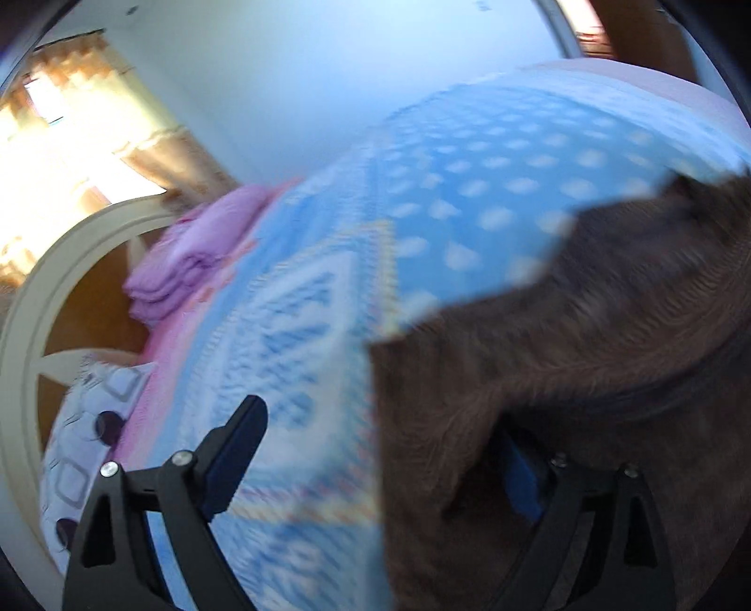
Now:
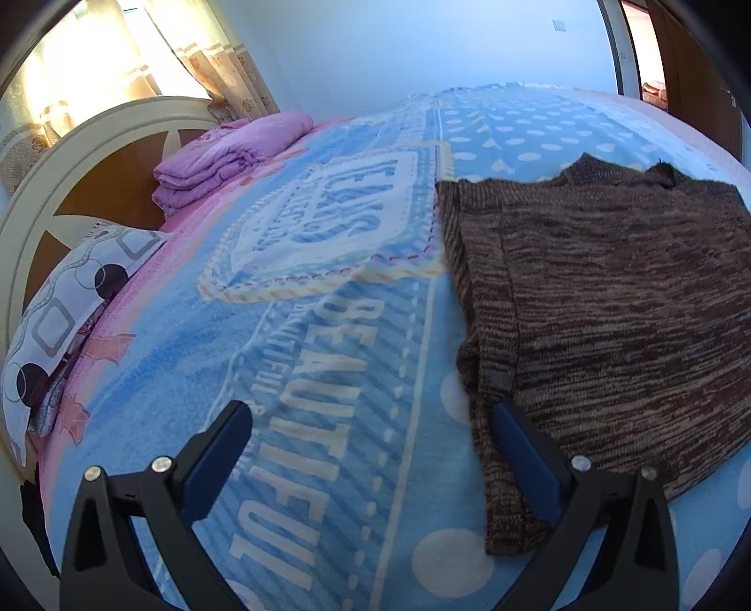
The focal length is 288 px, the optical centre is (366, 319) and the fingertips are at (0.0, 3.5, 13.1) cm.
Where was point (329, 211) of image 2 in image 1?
[271, 369]
